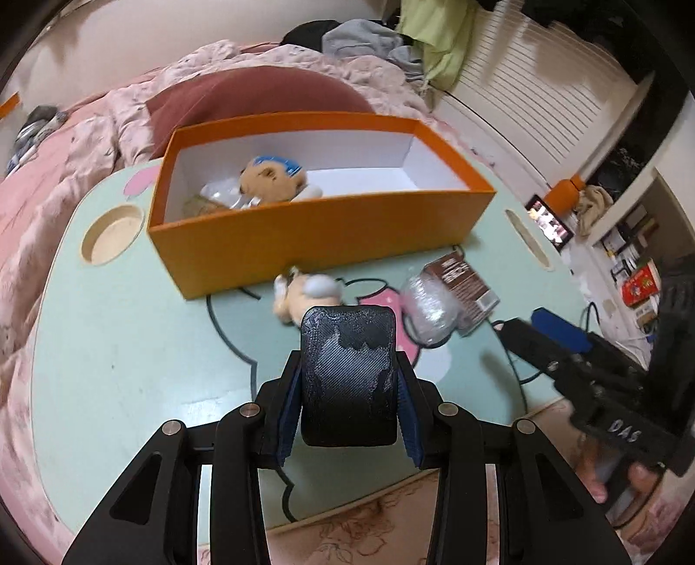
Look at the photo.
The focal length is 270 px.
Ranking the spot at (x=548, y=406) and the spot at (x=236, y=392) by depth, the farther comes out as the spot at (x=548, y=406).
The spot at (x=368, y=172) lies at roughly 26 centimetres from the camera.
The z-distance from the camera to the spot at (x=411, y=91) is 74 centimetres.
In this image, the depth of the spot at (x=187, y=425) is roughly 11 centimetres.
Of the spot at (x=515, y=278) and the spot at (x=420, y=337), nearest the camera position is the spot at (x=420, y=337).
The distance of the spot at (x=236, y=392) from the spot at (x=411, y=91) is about 102 centimetres.
